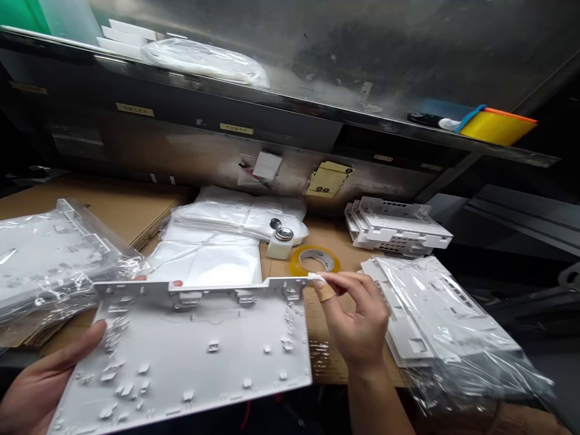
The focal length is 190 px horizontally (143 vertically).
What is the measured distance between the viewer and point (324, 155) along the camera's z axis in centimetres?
50.9

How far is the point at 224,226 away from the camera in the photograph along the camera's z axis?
46.3 cm

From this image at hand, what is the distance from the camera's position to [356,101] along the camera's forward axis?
0.407 metres

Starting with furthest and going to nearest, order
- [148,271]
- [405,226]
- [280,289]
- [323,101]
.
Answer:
[405,226], [323,101], [148,271], [280,289]

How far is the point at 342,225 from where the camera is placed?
63.3 cm

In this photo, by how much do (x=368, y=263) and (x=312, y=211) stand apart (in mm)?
284

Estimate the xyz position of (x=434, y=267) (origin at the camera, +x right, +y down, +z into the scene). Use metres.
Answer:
(0.346, 0.159, 0.450)

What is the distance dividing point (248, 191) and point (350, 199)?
34.7cm

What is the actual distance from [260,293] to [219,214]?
28.4 cm

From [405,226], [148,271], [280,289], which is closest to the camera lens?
[280,289]

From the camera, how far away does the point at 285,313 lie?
0.249 metres

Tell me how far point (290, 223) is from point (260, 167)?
217 millimetres

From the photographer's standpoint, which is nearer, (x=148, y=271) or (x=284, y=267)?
(x=148, y=271)

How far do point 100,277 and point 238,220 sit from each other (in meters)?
0.269

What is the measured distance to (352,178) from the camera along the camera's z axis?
1.831ft

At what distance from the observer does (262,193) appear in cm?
63.7

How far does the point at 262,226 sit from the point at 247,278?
161 mm

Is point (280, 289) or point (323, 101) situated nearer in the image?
point (280, 289)

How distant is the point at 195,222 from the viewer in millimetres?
454

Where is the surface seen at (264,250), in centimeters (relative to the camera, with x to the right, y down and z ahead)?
(-6.4, 11.0, 47.0)

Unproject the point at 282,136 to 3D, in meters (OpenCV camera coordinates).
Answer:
(-0.021, -0.327, 0.579)

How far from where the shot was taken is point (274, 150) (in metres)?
0.504

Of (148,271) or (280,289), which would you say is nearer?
(280,289)
